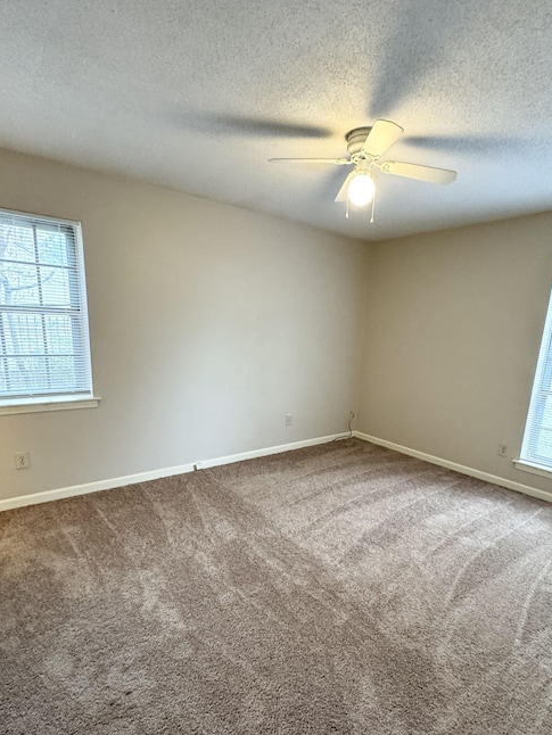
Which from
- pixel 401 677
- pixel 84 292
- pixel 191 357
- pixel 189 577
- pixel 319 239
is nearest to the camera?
pixel 401 677

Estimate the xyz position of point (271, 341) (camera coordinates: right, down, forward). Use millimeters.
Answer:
(-41, -239, 4114)

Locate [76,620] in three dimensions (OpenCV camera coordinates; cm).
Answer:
(-97, 124, 175)

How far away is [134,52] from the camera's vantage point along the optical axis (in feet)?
5.64

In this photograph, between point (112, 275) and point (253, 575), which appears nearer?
point (253, 575)

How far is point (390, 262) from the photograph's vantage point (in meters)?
4.60

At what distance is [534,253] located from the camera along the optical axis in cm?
340

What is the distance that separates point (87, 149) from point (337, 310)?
9.32 ft

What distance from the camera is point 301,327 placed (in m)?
4.34

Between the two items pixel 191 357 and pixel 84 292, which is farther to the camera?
pixel 191 357

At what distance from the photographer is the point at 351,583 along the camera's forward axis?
2064 millimetres

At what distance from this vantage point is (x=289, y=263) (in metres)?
4.16

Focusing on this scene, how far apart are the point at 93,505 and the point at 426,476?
3.04 meters

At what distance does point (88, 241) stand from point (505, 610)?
143 inches

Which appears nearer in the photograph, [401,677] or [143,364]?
[401,677]

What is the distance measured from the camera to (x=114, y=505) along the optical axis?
9.54ft

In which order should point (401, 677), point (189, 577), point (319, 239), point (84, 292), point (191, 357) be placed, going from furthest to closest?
point (319, 239)
point (191, 357)
point (84, 292)
point (189, 577)
point (401, 677)

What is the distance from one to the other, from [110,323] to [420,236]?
327cm

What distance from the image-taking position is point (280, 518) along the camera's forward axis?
278cm

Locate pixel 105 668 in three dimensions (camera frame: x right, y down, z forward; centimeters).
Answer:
(-72, 127, 149)

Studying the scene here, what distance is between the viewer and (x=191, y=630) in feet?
5.57

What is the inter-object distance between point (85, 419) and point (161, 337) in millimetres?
913

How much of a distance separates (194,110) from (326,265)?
253 cm
